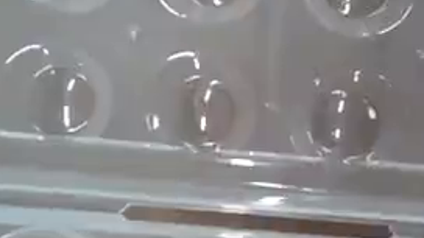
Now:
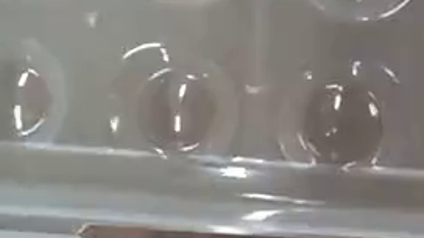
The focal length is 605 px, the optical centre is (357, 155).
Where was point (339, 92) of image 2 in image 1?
[342, 97]
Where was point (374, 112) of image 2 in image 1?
[373, 115]
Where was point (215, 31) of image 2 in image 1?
[238, 44]
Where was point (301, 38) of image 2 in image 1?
[310, 50]
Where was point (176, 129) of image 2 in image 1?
[202, 128]
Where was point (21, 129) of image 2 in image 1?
[69, 126]
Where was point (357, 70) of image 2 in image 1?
[358, 78]
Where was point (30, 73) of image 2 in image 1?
[78, 79]
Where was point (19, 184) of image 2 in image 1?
[68, 172]
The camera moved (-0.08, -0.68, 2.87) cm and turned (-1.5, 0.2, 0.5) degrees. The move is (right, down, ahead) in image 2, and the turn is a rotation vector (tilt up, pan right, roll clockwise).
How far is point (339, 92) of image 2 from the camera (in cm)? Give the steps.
Same point in image 1: (342, 97)
Lens distortion: small
With the camera's turn undone = (342, 97) rotated by (1.5, -0.2, -0.5) degrees = (339, 81)
Parallax in y = 81 - 92 = -11 px
Pixels from centre = 81 - 155 = -74 px
Depth = (focal length * move down - pixels from centre * move ahead) / parallax = (605 * (-0.68) - (-74) * 2.87) / (-11) = (-411.4 - (-212.38)) / (-11) = -199.02 / (-11) = 18.1 cm
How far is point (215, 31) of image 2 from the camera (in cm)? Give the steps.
Same point in image 1: (238, 44)
Lens distortion: small
With the camera's turn undone = (238, 44) rotated by (1.5, -0.2, -0.5) degrees = (234, 29)
Parallax in x = 234 - 215 = 19 px
Pixels from centre = 234 - 357 = -123 px
Depth = (focal length * move right - pixels from centre * move ahead) / parallax = (605 * (-0.08) - (-123) * 2.87) / 19 = (-48.4 - (-353.01)) / 19 = 304.61 / 19 = 16.0 cm
